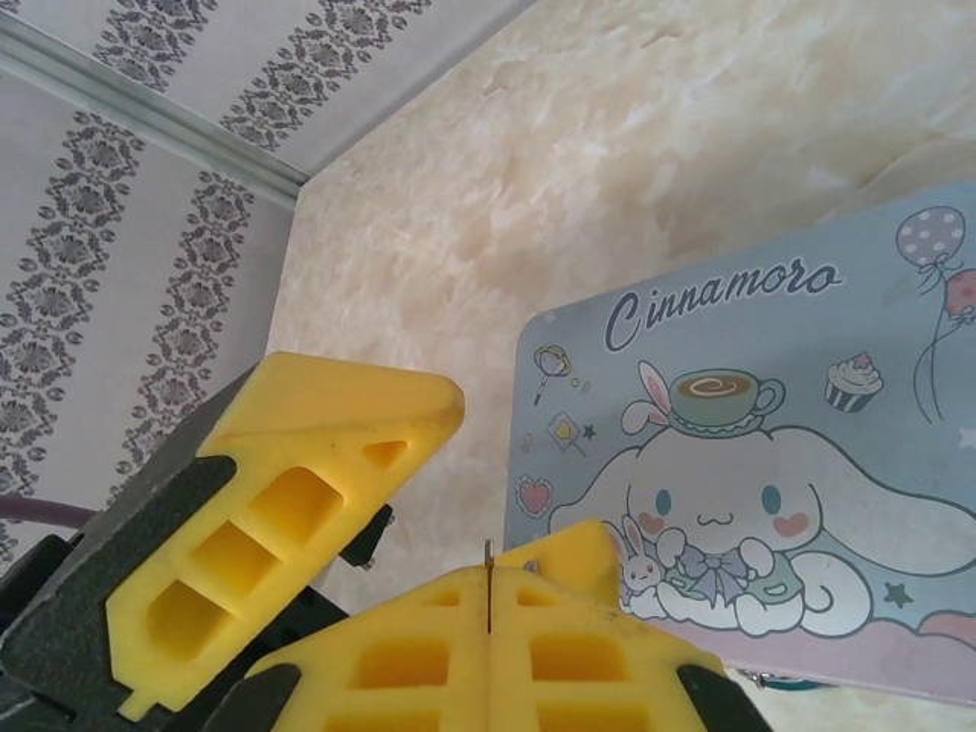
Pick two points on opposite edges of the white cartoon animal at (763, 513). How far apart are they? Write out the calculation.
True size ≈ 5.7 cm
Endpoints: (763, 430), (763, 635)
Apparent size = 635 - 430 = 205 px
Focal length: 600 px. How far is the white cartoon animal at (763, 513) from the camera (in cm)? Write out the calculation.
Distance = focal length * true size / apparent size = 600 * 5.7 / 205 = 16.7 cm
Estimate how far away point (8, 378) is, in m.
0.57
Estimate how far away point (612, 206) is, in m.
0.35
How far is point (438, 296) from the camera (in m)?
0.46
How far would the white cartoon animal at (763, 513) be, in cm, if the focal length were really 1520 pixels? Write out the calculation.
Distance = focal length * true size / apparent size = 1520 * 5.7 / 205 = 42.3 cm
